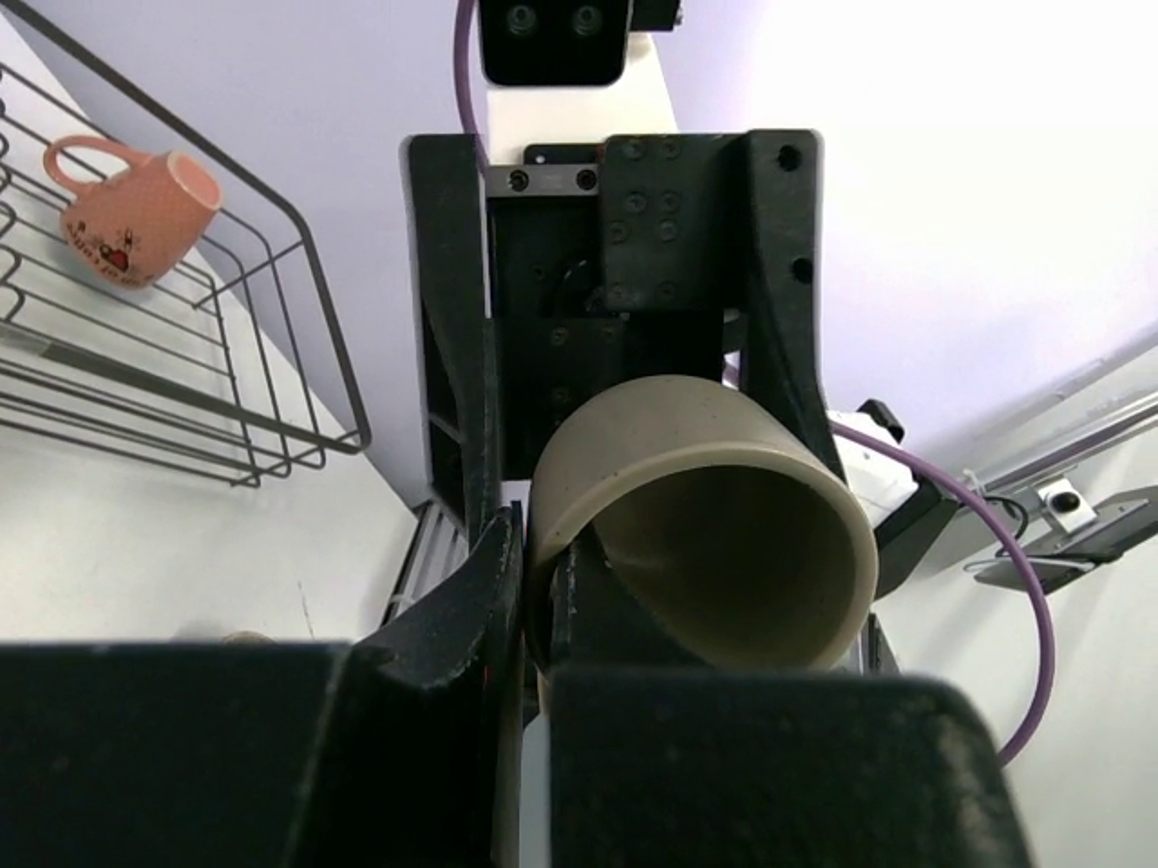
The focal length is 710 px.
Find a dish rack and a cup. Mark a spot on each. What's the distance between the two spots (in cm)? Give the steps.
Dish rack: at (199, 398), depth ≈ 37.6 cm
Cup: at (131, 225), depth ≈ 46.4 cm
Difference in the image plane ≈ 15.2 cm
Depth difference = 46.4 - 37.6 = 8.8 cm
Total distance = sqrt(difference in the image plane^2 + depth difference^2) = sqrt(15.2^2 + 8.8^2) = 17.6 cm
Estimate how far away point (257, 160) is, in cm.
66.2
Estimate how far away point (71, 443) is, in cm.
42.2
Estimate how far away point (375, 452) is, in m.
0.794
